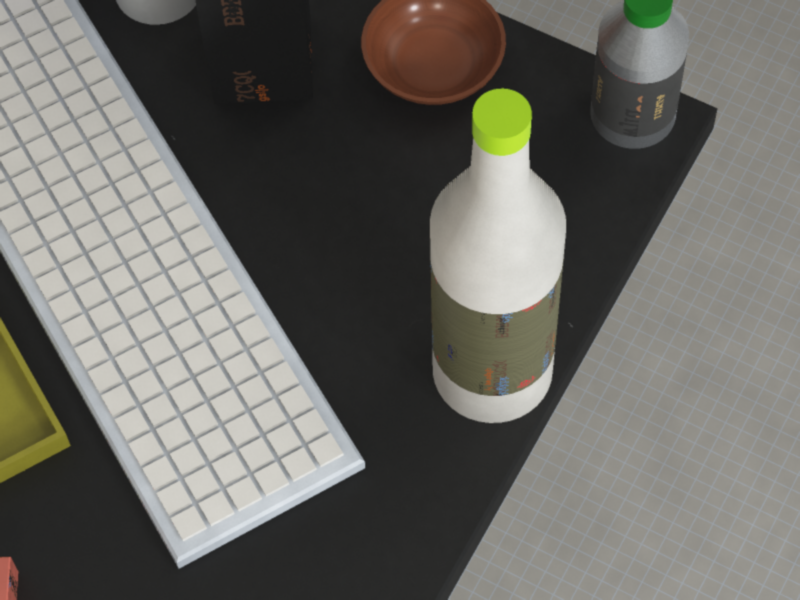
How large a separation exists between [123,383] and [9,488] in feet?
0.313

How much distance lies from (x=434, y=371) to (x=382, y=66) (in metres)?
0.234

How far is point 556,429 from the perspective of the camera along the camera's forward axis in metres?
2.032

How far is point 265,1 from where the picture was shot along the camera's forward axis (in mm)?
1362

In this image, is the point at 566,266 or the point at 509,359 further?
the point at 566,266

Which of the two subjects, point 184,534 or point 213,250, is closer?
point 184,534

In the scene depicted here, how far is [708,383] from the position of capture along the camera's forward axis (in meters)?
2.050

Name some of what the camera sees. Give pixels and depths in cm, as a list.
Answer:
- keyboard (149, 296): 138.0 cm

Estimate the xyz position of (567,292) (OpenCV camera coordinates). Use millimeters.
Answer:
(108, -5, 1394)

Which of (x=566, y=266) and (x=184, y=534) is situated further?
(x=566, y=266)

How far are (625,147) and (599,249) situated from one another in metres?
0.080

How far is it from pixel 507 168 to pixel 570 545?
90.9 cm

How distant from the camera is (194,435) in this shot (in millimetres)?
1337

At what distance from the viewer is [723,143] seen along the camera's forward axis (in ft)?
7.124

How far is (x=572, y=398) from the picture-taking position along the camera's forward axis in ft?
6.713

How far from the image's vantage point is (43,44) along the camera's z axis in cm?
147.1

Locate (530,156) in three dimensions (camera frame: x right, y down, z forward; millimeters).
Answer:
(87, -96, 1441)

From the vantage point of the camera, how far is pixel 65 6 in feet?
4.871
